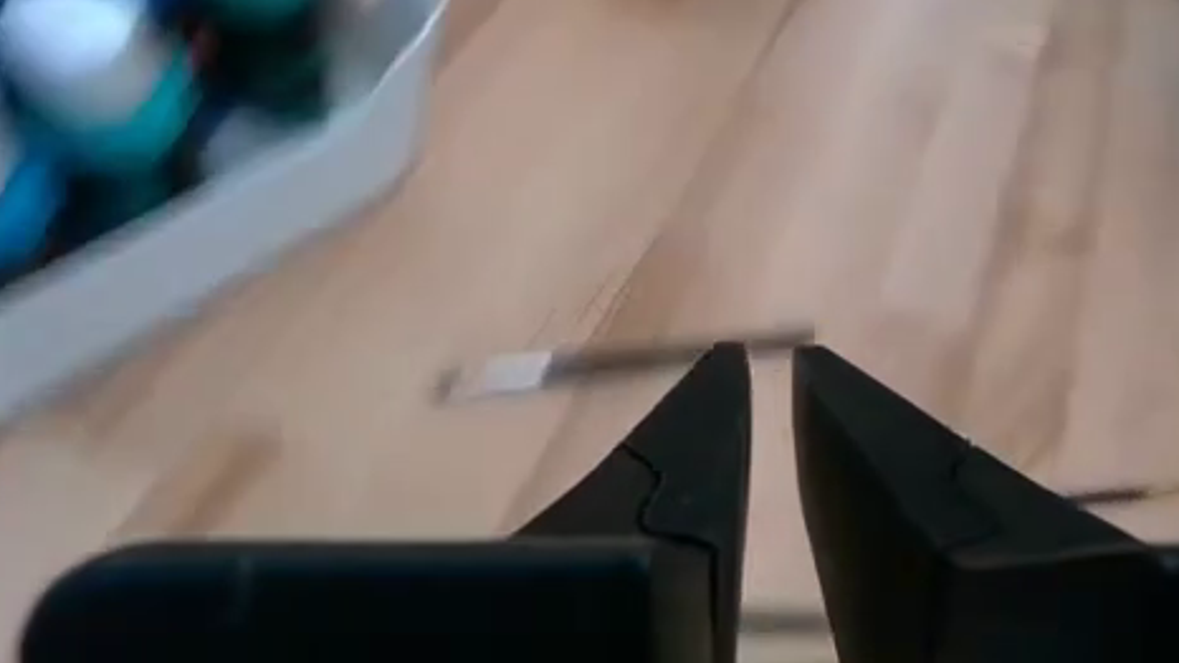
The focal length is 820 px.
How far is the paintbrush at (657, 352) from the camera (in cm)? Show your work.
Actual size ≈ 14.3 cm
Endpoints: (437, 384), (813, 331)
Size in the image = √((813 − 437)² + (384 − 331)²) = 380 px
Depth = focal length × actual size ÷ size in the image = 820 × 14.3 ÷ 380 = 30.9 cm
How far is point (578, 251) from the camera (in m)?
0.314
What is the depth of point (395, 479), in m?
0.256
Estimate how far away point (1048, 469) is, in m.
0.328
